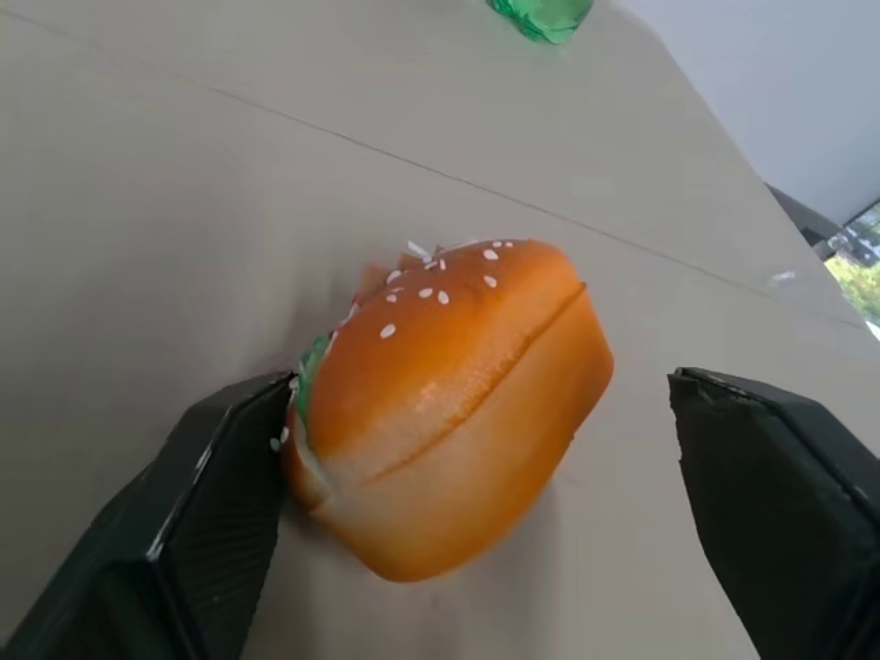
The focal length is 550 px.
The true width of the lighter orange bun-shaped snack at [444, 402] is 4.2 centimeters.
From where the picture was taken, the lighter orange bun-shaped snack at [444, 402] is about 7.6 centimeters away.
